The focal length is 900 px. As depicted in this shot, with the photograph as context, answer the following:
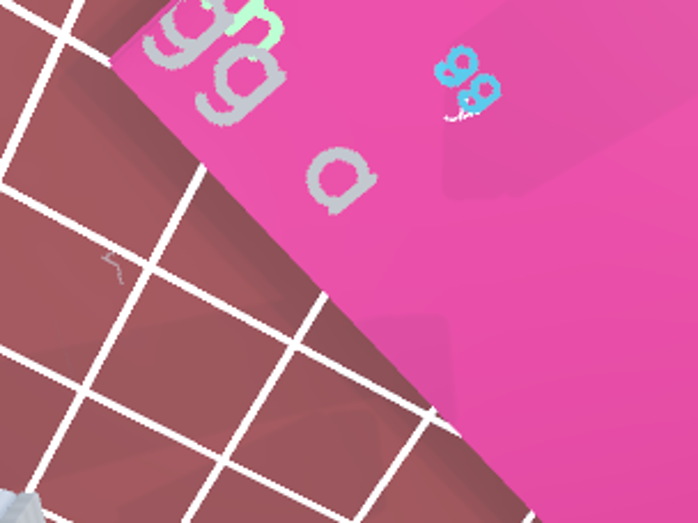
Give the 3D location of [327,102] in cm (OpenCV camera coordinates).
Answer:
(-0.3, -2.3, 13.3)

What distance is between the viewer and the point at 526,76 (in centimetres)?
12.9

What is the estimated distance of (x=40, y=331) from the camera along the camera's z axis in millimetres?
168

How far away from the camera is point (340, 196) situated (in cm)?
13.8

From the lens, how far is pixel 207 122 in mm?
136

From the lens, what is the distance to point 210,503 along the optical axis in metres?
0.177

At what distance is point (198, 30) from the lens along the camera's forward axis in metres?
0.132

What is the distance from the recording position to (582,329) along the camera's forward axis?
0.141 meters

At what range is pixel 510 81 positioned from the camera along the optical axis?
12.9cm

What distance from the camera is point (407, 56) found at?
5.11 inches
